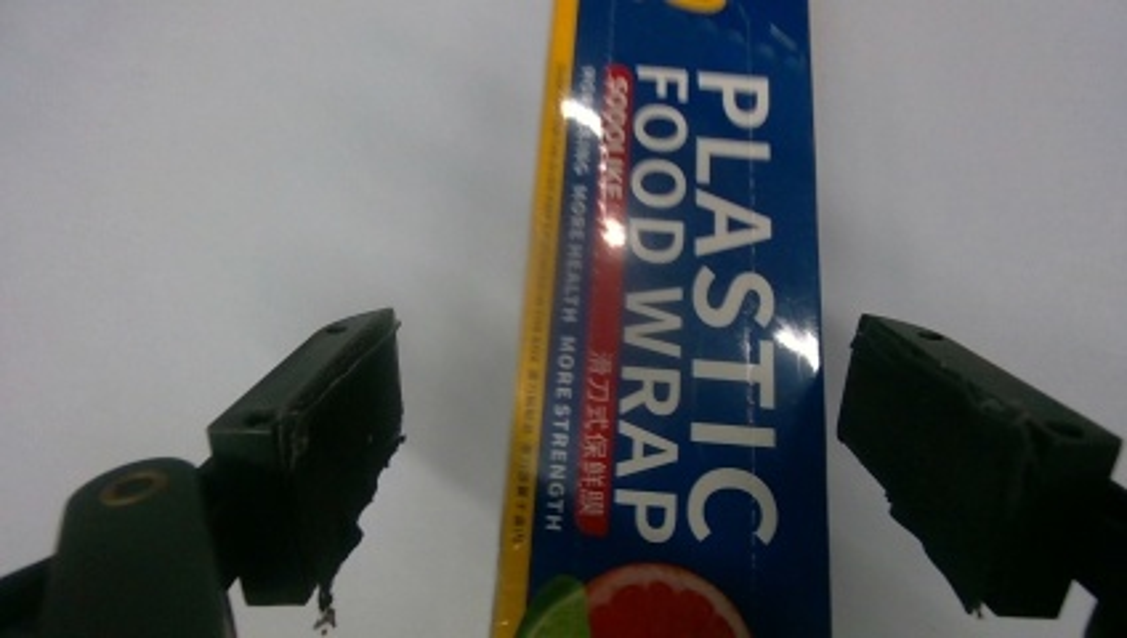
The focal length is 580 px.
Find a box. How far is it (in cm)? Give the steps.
Pixel: (663, 525)
Edges: (524, 318), (819, 318)
Size in pixels = 819 - 524 = 295 px
Physical size ≈ 5.1 cm
Distance = focal length · physical size / size in pixels = 580 · 5.1 / 295 = 10.0 cm
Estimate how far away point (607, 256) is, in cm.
10.4
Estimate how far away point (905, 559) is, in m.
0.141
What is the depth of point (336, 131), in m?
0.174
